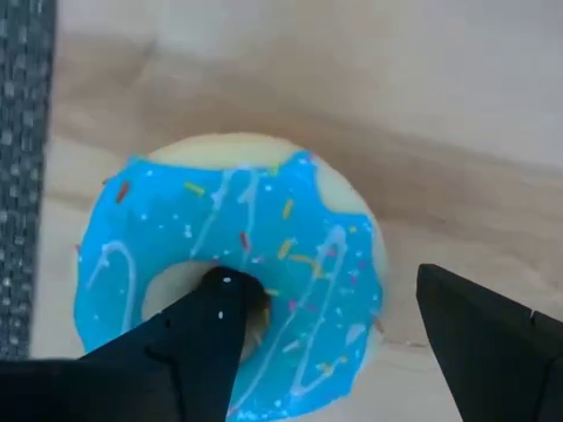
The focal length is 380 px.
With the gripper as reference, the blue donut at pixel (x=244, y=218) sits to the left.
To bring the jaws onto the blue donut at pixel (x=244, y=218) vertically in the wrist view, the gripper should travel 23 millimetres up.
